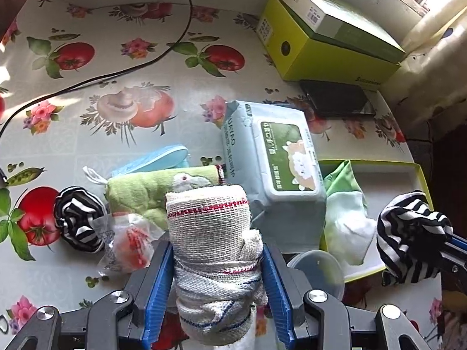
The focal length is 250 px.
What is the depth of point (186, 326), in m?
0.104
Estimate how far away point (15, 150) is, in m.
0.247
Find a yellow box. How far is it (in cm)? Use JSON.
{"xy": [298, 56], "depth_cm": 34.4}
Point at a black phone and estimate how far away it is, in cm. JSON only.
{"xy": [330, 99], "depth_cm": 39.5}
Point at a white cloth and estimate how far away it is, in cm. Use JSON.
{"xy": [217, 252], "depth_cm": 10.4}
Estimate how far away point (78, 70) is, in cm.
31.2
